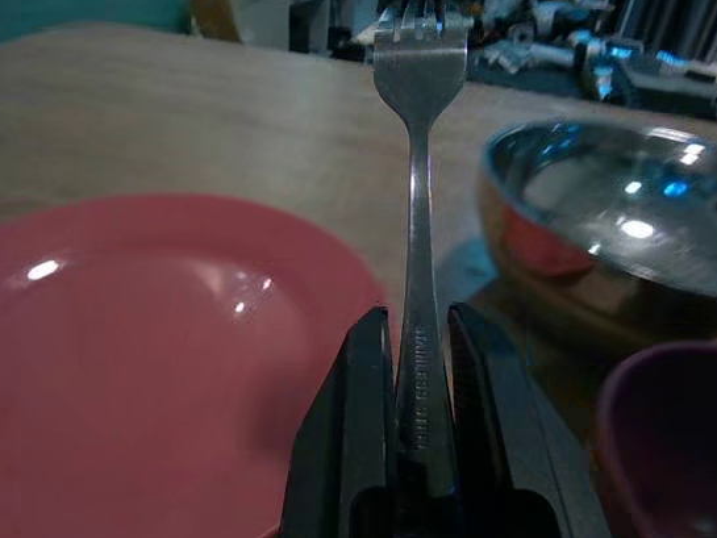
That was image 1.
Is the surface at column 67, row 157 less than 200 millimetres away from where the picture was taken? No.
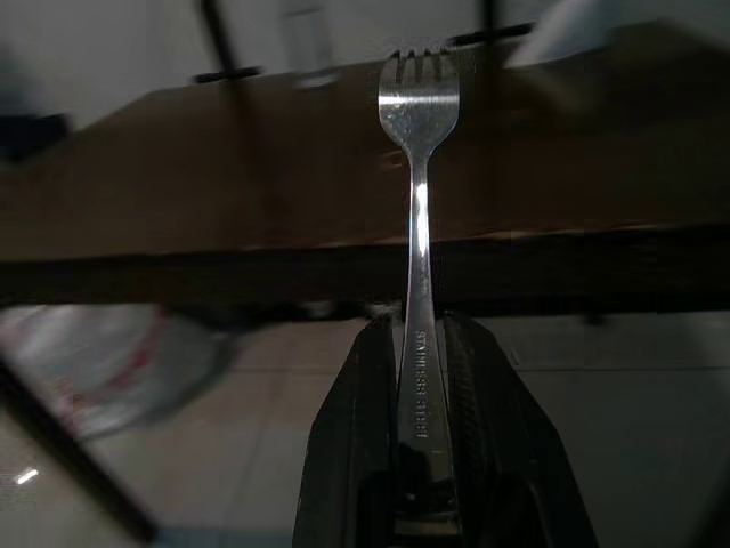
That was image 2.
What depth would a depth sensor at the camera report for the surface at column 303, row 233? Approx. 344 millimetres.
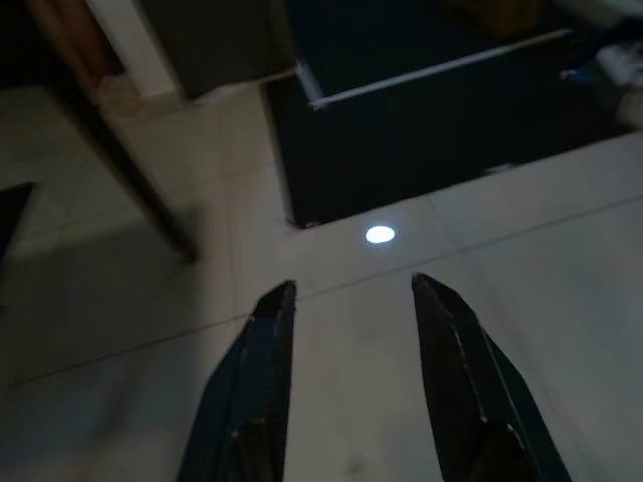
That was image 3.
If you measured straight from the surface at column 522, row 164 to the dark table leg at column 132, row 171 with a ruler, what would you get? Approx. 947 millimetres.
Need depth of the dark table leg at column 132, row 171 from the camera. Approx. 853 millimetres.
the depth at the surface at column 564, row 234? Approx. 925 millimetres.
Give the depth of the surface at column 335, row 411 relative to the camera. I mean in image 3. Approx. 779 millimetres.
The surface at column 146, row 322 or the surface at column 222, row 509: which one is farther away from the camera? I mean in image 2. The surface at column 146, row 322.
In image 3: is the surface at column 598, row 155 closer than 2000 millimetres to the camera Yes.
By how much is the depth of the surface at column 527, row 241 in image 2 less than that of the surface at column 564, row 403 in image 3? 415 millimetres.
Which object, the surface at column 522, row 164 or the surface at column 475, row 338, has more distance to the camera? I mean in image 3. The surface at column 522, row 164.
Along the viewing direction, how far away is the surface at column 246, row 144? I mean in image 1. Approx. 392 millimetres.
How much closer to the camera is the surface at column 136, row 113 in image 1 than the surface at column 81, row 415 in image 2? 609 millimetres.
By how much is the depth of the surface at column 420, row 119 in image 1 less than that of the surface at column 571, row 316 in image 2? 1010 millimetres.
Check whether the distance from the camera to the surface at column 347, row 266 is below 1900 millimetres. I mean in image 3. Yes.
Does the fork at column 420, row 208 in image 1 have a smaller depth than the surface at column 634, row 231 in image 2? Yes.
